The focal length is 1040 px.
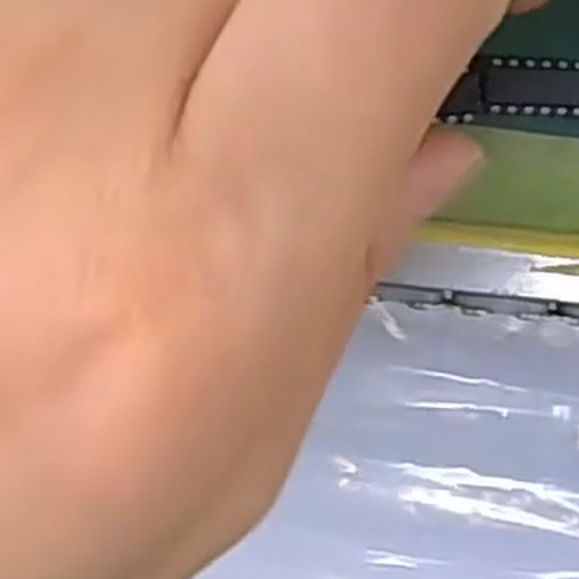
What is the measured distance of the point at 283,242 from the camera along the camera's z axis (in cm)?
8.6

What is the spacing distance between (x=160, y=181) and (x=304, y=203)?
12mm

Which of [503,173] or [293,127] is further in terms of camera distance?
[503,173]

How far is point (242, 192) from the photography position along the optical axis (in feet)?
0.277

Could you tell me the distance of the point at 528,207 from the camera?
0.157 m

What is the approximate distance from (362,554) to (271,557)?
25 millimetres

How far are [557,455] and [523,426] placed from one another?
0.039ft

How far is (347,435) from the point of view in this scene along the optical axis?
29.8 cm

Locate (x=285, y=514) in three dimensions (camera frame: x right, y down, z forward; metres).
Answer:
(0.000, 0.062, 0.299)

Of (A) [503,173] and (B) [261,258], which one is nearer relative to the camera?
(B) [261,258]

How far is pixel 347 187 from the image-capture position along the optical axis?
8.8cm

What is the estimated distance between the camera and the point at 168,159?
8.4cm

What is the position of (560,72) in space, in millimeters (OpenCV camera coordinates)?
(41, -32, 150)

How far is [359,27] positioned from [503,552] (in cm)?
23.6

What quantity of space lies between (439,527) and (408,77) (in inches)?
9.00

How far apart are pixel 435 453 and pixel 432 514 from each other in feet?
0.057

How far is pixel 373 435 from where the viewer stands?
0.297m

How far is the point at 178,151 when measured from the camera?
0.277ft

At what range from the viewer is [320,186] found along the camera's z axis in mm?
87

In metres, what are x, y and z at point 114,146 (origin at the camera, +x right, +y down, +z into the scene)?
(-0.014, -0.011, 0.084)
